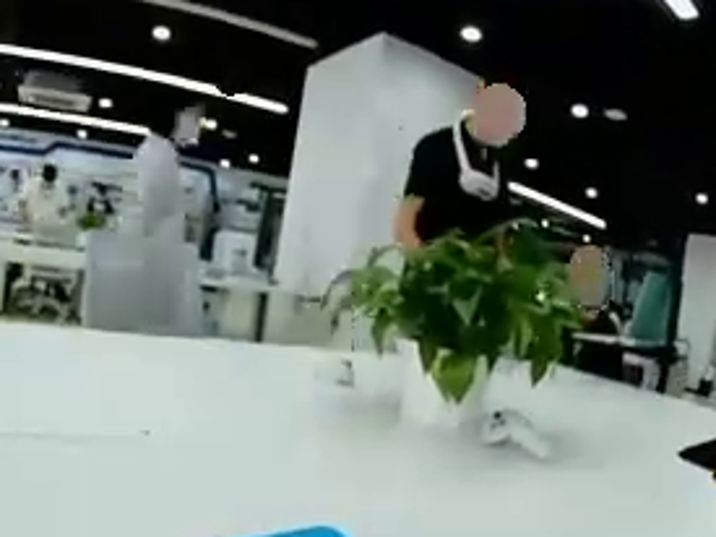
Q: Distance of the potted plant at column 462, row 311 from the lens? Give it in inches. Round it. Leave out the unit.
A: 28
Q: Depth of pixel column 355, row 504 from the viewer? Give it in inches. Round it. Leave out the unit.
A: 20
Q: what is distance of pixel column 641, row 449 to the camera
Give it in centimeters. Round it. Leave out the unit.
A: 88
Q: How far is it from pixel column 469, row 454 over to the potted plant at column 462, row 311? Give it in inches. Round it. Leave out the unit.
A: 8
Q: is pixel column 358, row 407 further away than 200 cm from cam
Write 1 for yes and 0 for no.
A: 0
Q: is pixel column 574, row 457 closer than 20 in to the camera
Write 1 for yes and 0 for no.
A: 0
